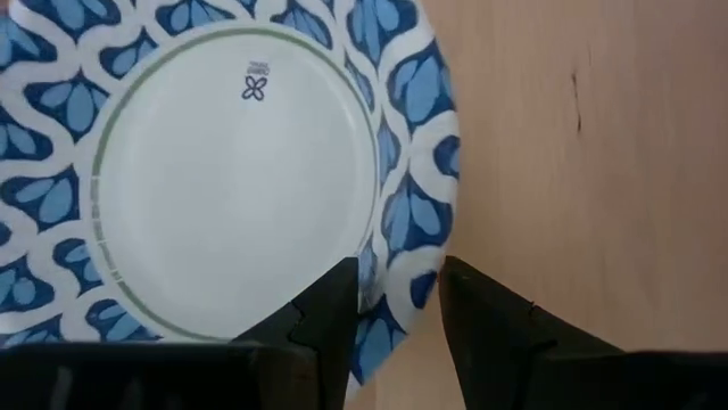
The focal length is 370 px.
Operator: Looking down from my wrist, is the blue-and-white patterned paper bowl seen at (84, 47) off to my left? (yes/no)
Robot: yes
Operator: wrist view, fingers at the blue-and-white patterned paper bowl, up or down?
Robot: Up, in its own frame.
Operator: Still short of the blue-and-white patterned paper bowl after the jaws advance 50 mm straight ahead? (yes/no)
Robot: yes
